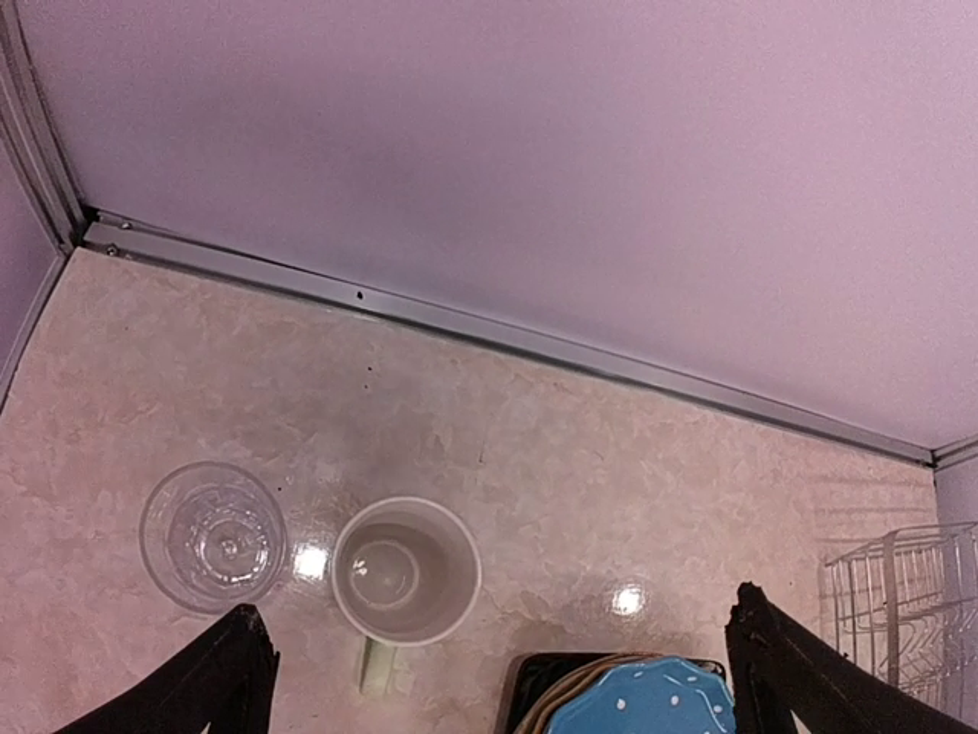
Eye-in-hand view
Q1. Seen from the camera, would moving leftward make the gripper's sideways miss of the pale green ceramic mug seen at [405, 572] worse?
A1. no

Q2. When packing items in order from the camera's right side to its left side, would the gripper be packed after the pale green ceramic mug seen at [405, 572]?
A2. no

